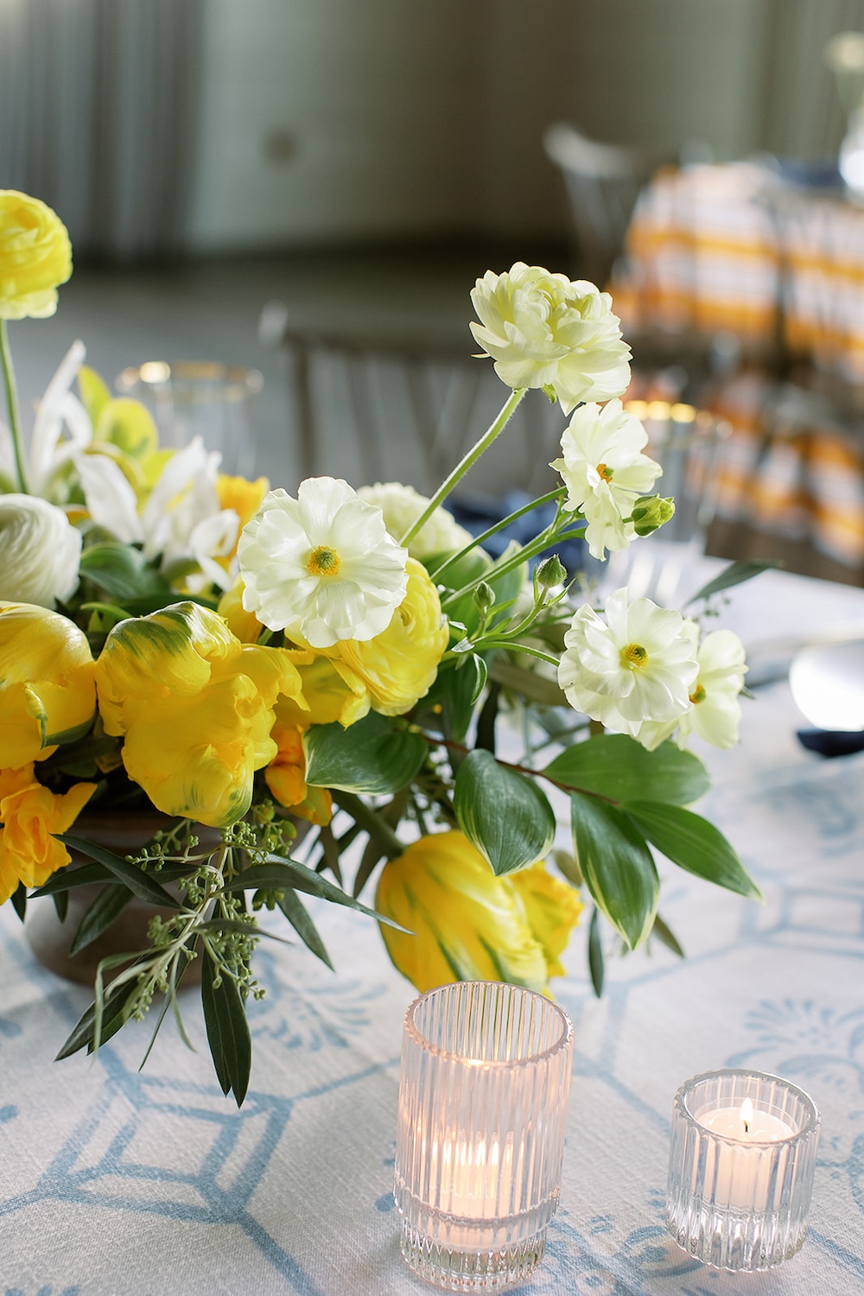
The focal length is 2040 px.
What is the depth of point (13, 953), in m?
0.948
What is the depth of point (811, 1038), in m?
0.908
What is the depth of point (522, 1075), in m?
0.704
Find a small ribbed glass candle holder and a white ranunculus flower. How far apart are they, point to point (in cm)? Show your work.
Small ribbed glass candle holder: pixel (479, 1132), depth ~ 71.4 cm
White ranunculus flower: pixel (321, 564), depth ~ 69.6 cm
Difference in the image plane ~ 20.5 cm
Depth difference = 71.4 - 69.6 = 1.8 cm
Distance = sqrt(difference in the image plane**2 + depth difference**2) = sqrt(20.5**2 + 1.8**2) = 20.6 cm
